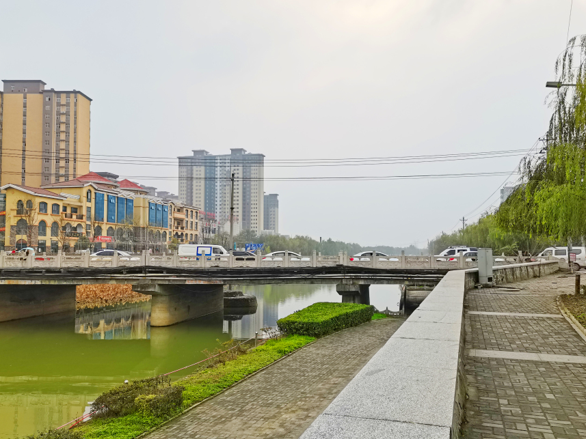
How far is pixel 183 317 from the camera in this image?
28640 millimetres

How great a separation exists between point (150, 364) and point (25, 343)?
8.91 m

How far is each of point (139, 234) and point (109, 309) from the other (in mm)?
31583

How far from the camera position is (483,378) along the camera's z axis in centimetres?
553

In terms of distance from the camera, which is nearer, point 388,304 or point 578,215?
point 578,215

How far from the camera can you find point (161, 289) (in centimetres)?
2636

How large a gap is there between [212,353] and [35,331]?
13.6 meters

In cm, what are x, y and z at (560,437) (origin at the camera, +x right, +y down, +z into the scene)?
(228, 187, 378)

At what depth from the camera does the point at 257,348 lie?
49.8ft

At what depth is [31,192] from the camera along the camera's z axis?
173 feet

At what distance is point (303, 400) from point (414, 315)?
325 cm

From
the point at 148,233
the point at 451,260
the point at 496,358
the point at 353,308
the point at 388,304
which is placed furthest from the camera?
the point at 148,233

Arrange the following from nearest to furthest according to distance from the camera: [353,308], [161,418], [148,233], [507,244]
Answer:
[161,418] → [353,308] → [507,244] → [148,233]

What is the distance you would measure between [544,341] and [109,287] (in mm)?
38262

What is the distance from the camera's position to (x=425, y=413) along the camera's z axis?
281 centimetres

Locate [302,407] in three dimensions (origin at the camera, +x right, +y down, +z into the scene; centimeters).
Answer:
(18, 347, 828)

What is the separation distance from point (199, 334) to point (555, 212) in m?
19.9

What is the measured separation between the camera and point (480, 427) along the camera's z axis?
4.01 metres

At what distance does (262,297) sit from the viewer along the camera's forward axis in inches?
1863

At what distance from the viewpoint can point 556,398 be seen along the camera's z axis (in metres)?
4.76

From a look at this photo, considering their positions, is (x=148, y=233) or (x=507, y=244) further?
(x=148, y=233)

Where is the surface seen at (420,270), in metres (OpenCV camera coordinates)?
(7.02, 2.79, 24.69)

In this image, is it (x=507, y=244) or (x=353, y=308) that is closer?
(x=353, y=308)
